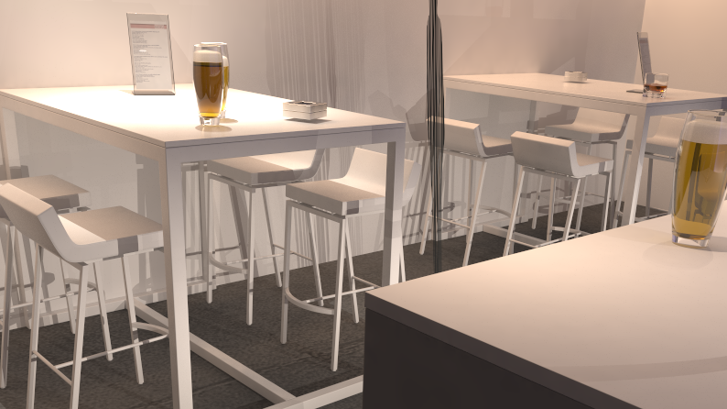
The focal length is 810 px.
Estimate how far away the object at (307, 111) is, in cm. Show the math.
Edges: (283, 109), (326, 112)
True span: about 16.3 cm
Apparent span = sqrt((326 - 283)^2 + (112 - 109)^2) = 43 px
Distance = focal length * true span / apparent span = 810 * 16.3 / 43 = 307.0 cm
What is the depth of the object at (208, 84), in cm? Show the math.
Edges: (210, 43), (210, 124)
True span: about 27.5 cm
Apparent span = 124 - 43 = 81 px
Distance = focal length * true span / apparent span = 810 * 27.5 / 81 = 275.0 cm
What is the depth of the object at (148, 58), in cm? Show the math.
Edges: (147, 13), (154, 94)
True span: about 35.1 cm
Apparent span = sqrt((154 - 147)^2 + (94 - 13)^2) = 81 px
Distance = focal length * true span / apparent span = 810 * 35.1 / 81 = 351.0 cm
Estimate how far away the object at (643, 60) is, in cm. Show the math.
Edges: (638, 32), (644, 83)
True span: about 30.2 cm
Apparent span = sqrt((644 - 638)^2 + (83 - 32)^2) = 51 px
Distance = focal length * true span / apparent span = 810 * 30.2 / 51 = 479.6 cm
